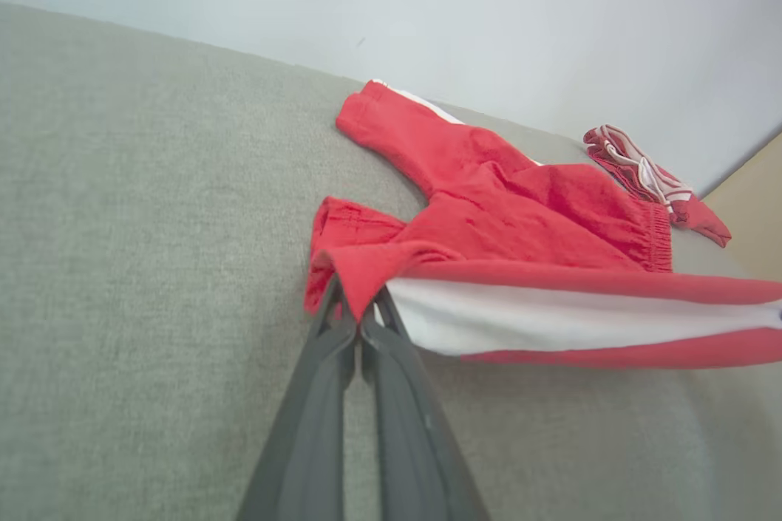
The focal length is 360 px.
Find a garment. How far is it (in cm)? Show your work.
Location: (613, 150)
Endpoints: (589, 131), (725, 244)
Size in the image = sqrt((725 - 589)^2 + (244 - 131)^2) = 177 px
Actual size ≈ 23.2 cm
Distance from the camera = focal length * actual size / size in the image = 360 * 23.2 / 177 = 47.2 cm
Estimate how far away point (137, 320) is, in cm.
14.4
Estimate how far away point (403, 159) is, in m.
0.263
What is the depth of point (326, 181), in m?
0.231
